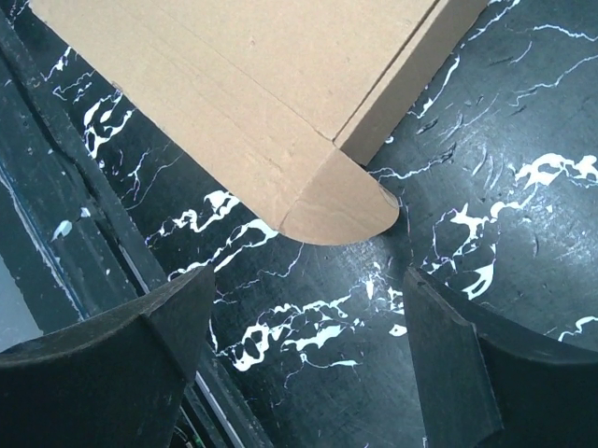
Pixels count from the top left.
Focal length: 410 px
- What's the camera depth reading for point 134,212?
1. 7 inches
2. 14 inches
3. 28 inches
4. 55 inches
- 2
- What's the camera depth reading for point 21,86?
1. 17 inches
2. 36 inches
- 1
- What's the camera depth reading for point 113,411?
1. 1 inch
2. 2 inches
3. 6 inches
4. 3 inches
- 4
